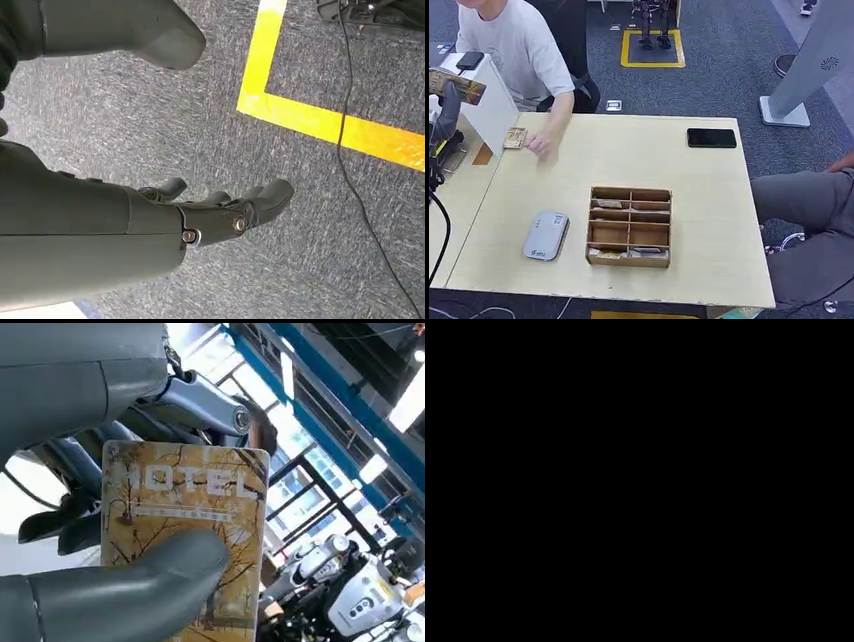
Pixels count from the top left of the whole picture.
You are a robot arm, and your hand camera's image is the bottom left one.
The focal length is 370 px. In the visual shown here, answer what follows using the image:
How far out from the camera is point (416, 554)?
5.782 feet

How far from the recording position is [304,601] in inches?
73.66

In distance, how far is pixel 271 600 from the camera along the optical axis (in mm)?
1840

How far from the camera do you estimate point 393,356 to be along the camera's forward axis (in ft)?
10.14

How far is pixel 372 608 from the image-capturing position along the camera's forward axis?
1.67m

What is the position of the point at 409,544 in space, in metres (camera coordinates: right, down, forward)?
(0.961, 0.305, 1.768)

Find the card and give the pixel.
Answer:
(195, 498)

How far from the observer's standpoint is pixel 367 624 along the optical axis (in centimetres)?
168.1

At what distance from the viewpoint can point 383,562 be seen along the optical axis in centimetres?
174.9

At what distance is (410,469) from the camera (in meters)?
3.61
